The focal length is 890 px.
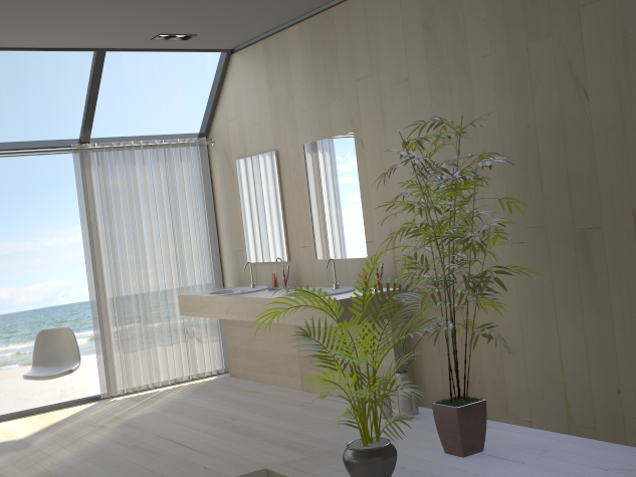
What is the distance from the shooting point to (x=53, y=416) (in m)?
6.87

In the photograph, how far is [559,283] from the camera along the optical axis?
15.3 ft

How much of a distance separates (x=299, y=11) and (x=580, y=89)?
250 centimetres

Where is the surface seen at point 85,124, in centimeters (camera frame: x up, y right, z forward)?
(93, -188, 720)

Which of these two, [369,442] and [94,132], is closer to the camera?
[369,442]

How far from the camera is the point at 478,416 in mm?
4553

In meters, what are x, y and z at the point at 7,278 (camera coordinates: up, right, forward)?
(-0.75, -5.82, 16.70)

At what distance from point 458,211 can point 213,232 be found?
3727 millimetres

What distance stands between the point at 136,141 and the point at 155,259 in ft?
3.37

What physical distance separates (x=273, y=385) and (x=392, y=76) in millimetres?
2769

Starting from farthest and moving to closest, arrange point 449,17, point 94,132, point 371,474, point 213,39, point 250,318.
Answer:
point 94,132, point 213,39, point 250,318, point 449,17, point 371,474

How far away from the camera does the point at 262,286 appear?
23.6ft

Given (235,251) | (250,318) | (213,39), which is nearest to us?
(250,318)

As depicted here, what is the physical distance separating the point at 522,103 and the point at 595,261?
93 centimetres

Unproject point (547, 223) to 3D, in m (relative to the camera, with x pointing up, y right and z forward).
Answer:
(0.08, 1.21, 4.69)

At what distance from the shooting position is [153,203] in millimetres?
7511

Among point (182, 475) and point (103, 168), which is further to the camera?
point (103, 168)

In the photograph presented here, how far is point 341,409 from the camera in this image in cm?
596

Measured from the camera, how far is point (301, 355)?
6.69 meters

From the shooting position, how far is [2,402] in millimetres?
16619

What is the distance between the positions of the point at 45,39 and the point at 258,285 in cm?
257

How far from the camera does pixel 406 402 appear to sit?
5.44 m

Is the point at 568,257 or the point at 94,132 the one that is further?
the point at 94,132
